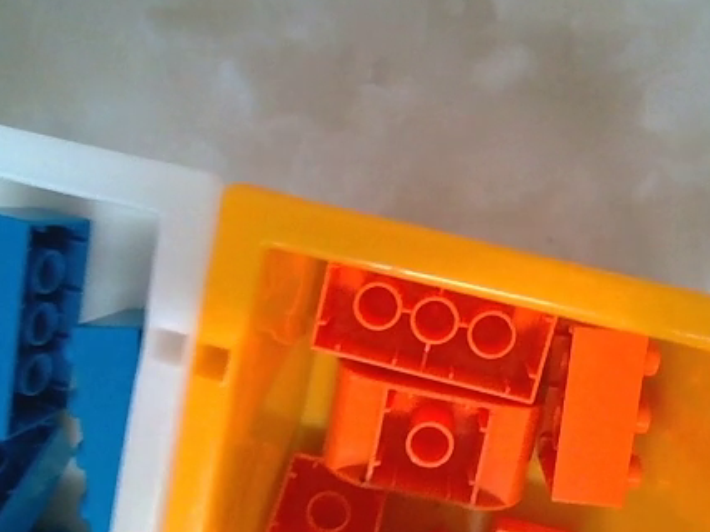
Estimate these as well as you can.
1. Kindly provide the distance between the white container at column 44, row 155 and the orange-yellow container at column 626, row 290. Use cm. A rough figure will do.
11 cm
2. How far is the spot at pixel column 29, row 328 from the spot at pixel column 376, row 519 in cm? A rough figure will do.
11 cm
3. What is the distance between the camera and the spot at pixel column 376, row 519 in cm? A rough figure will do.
19 cm
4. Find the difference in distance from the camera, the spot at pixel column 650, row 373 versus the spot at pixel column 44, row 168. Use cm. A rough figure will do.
3 cm
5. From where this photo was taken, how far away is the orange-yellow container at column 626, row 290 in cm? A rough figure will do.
12 cm
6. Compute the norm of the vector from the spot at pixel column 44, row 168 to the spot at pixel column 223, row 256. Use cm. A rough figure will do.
4 cm
